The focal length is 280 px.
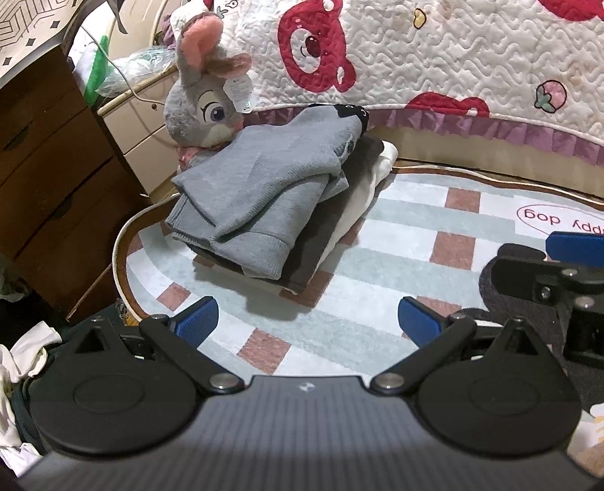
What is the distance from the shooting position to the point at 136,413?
0.04m

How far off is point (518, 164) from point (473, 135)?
0.407 feet

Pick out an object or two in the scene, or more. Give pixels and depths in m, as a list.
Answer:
- dark grey garment (332,226): 0.437 m
- plush rabbit (204,102): 0.542 m
- checked rug (415,234): 0.465 m
- quilted bed cover (453,56): 0.387 m
- folded grey sweater (264,199): 0.372 m

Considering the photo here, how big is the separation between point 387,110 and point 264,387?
61.2cm

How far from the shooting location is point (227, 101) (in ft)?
1.87

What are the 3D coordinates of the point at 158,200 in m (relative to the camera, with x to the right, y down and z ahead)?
(-0.500, -0.121, 0.882)

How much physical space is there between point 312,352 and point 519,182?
0.54 metres

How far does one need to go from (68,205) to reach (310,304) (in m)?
0.56

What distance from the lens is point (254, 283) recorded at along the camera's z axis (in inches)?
19.41

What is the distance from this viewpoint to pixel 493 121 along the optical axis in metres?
0.43

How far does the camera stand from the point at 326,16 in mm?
462

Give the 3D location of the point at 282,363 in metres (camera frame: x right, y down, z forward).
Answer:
(-0.028, 0.182, 0.367)

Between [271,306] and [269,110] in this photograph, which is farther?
[269,110]

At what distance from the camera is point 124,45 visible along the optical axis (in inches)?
30.24

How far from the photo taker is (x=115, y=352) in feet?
0.20

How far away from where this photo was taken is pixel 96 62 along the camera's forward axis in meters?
0.53

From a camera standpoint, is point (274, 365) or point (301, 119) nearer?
point (274, 365)

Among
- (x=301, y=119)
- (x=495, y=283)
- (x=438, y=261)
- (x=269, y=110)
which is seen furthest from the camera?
(x=269, y=110)
